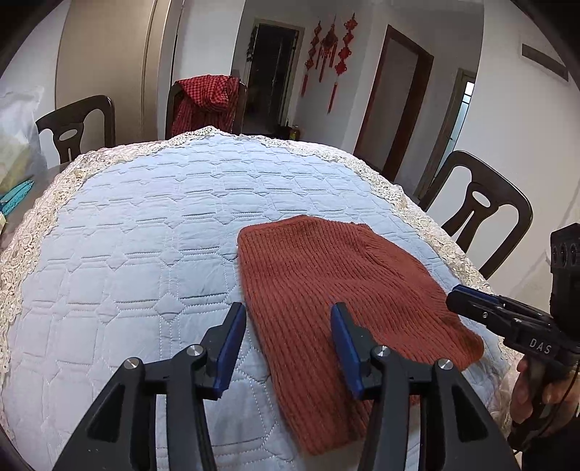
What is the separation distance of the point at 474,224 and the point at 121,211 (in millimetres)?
876

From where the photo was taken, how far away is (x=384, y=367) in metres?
0.067

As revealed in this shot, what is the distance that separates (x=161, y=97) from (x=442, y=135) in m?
2.861

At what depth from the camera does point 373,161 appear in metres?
2.789

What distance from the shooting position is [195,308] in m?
0.167

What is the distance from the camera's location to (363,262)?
0.195 metres

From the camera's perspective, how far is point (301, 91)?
2.771 meters

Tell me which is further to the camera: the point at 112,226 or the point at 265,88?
the point at 265,88

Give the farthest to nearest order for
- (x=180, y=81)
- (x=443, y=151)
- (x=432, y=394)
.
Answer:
(x=443, y=151), (x=180, y=81), (x=432, y=394)

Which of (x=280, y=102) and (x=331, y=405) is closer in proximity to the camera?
(x=331, y=405)

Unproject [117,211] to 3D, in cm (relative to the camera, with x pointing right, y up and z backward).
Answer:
(-22.8, 5.0, -23.5)

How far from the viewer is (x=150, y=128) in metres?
0.806

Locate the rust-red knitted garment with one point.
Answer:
(338,297)

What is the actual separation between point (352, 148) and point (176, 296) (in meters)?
2.532

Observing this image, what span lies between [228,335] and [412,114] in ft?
10.527

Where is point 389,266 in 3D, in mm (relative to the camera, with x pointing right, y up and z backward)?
(96, -16, -192)

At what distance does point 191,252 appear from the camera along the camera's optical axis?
210 mm

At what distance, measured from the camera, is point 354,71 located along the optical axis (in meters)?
1.722
